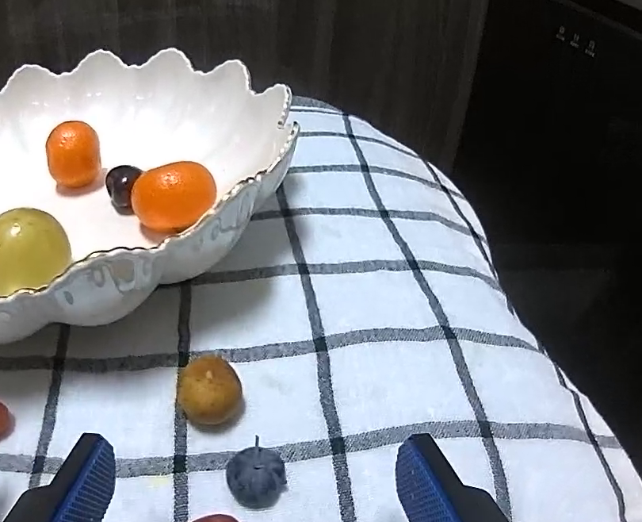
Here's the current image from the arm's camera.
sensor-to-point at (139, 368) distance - 20.0 centimetres
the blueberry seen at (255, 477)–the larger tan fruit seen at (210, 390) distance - 3.6 centimetres
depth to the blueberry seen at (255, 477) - 15.5 centimetres
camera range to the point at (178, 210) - 24.7 centimetres
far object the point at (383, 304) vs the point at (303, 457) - the point at (383, 304)
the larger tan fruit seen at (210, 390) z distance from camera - 17.1 centimetres
